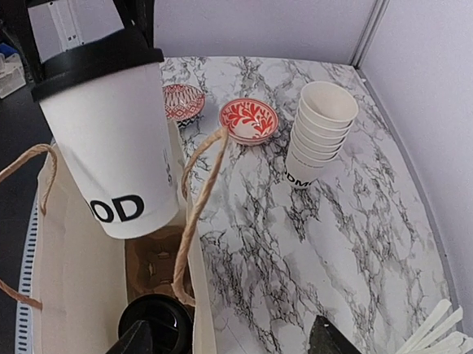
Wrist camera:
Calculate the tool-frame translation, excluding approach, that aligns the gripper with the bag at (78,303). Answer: left by 135 mm; down by 94 mm
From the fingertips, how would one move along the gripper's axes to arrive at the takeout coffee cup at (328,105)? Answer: right by 157 mm; up by 34 mm; forward by 365 mm
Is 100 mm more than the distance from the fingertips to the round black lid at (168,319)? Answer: nope
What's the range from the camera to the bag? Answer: around 214 mm
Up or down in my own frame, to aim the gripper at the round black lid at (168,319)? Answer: down
